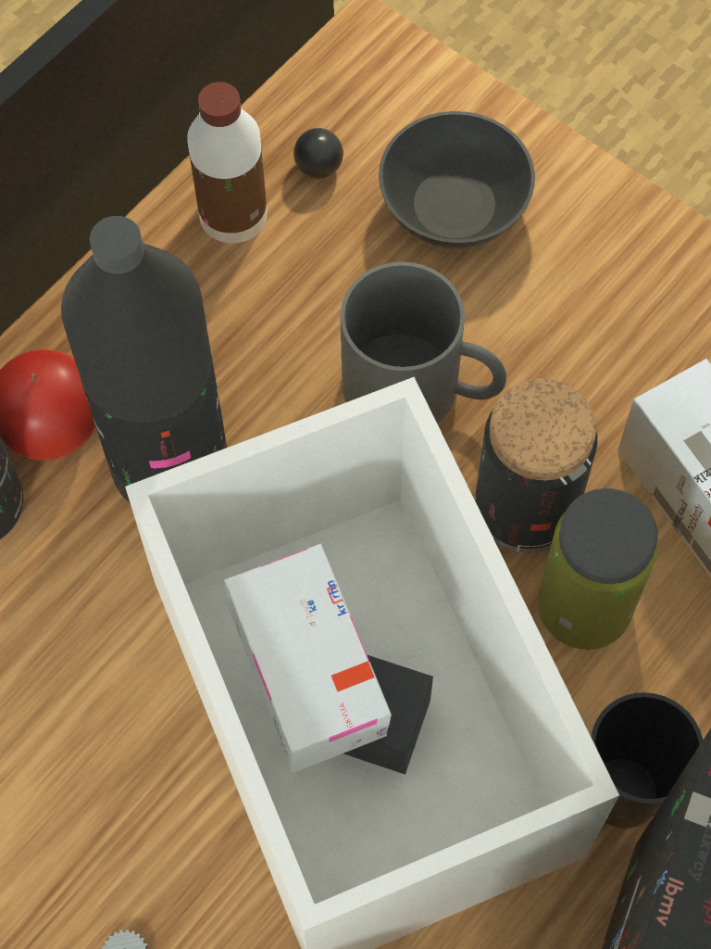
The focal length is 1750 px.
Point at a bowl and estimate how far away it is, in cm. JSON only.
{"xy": [456, 179], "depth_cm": 140.0}
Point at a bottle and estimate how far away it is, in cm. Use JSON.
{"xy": [143, 354], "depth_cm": 106.9}
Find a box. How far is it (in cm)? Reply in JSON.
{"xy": [307, 658], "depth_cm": 109.8}
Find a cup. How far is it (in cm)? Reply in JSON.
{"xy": [643, 752], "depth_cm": 118.5}
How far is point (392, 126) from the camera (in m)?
1.426
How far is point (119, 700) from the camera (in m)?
1.227
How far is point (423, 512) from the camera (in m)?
1.218
